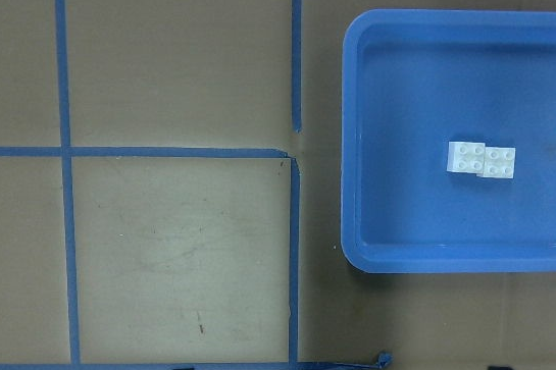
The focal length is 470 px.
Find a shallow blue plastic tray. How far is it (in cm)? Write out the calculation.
Location: (534, 83)
Edge pixels: (486, 11), (486, 270)
Apparent size = 270 − 11 = 259 px
True size ≈ 26.4 cm
Depth = focal length × true size ÷ apparent size = 470 × 26.4 ÷ 259 = 47.9 cm
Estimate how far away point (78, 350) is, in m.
0.522
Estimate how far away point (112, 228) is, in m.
0.508
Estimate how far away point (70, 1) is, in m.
0.478
